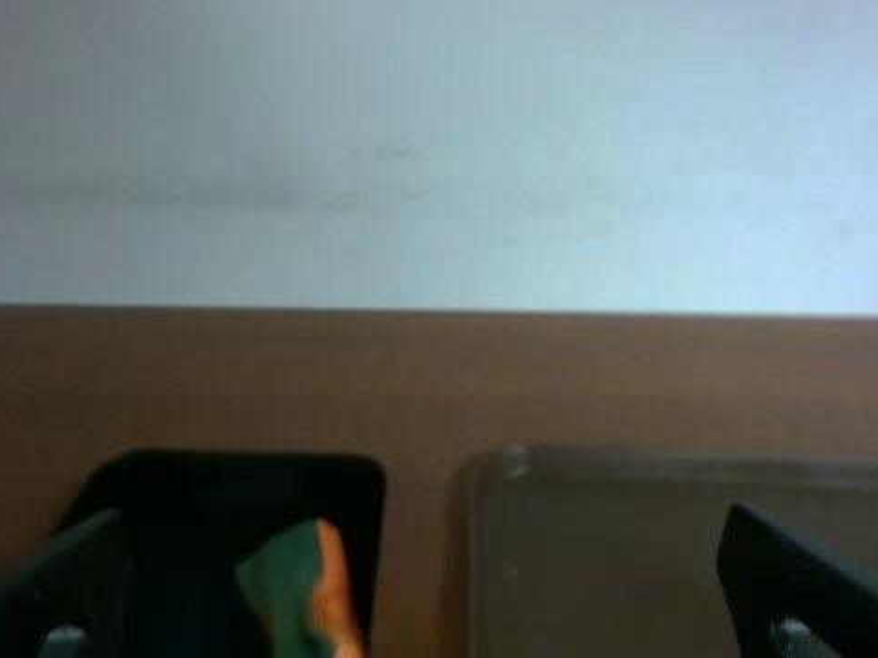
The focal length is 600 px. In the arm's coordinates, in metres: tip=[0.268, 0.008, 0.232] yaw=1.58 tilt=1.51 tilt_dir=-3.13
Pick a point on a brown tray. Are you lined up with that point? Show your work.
Brown tray: pixel (595, 530)
Going straight down, the gripper lands: below the picture
Error right in the picture ≈ 0.113 m
Error up in the picture ≈ 0.211 m
Picture right, in the arm's axes = (cos(yaw), sin(yaw)) = (cos(1.58), sin(1.58)) = (-0.009, 1.000)
Picture up, in the arm's axes = (-sin(yaw), cos(yaw)) = (-1.000, -0.009)
Move = error right × picture right + error up × picture up = 0.113 × (-0.009, 1.000) + 0.211 × (-1.000, -0.009) = (-0.212, 0.111) m
Goal = tip + move = (0.268, 0.008) + (-0.212, 0.111) = (0.056, 0.119) m
Distance to move = √((-0.212)² + 0.111²) = 0.239 m
Lined up (within 0.02 m)? 0.239 ≥ 0.02, so no
